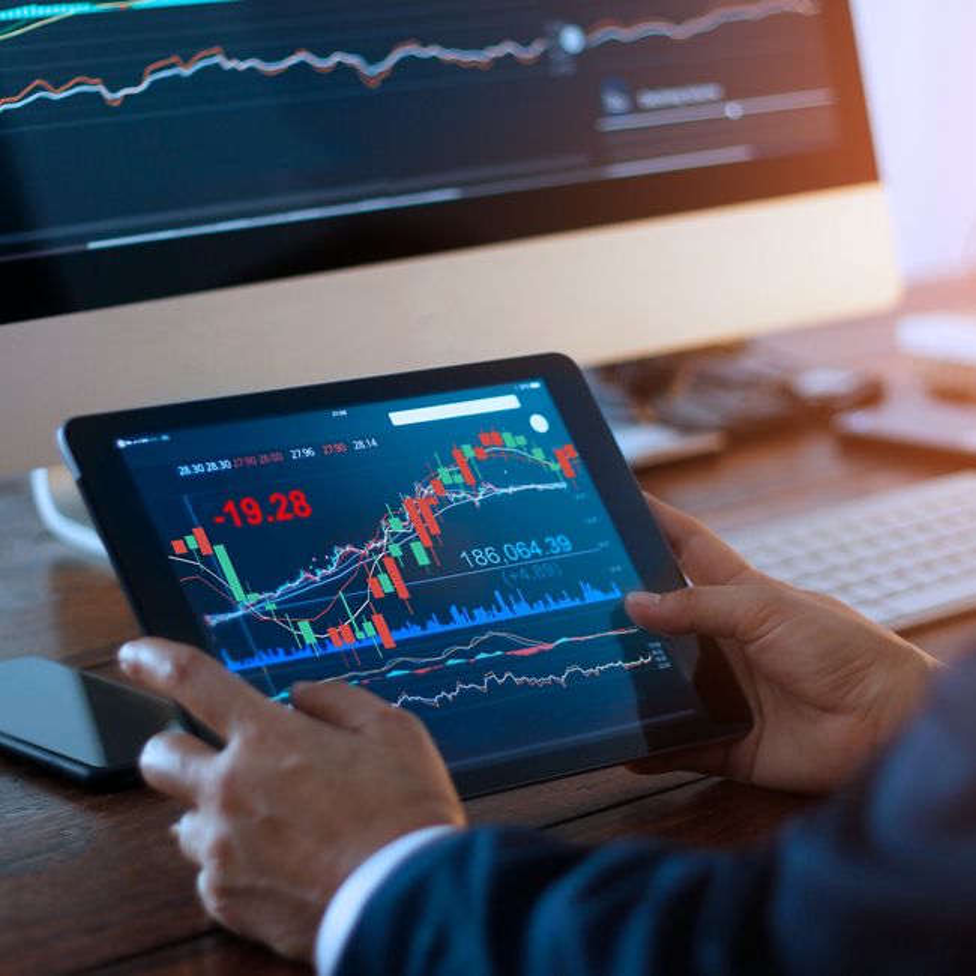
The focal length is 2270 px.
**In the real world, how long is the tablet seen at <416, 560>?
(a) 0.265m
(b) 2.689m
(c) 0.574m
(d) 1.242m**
(a) 0.265m

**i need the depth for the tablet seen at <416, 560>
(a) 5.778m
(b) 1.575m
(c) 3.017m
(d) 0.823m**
(d) 0.823m

